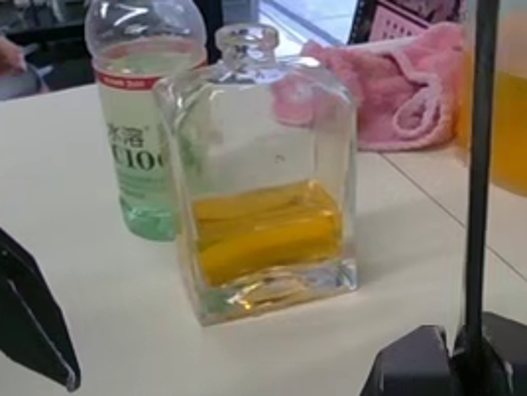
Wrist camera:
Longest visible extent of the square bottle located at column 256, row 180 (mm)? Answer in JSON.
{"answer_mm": 144}

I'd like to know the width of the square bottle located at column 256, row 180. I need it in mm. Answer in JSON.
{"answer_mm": 89}

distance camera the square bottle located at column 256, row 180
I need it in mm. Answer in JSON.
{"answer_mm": 383}

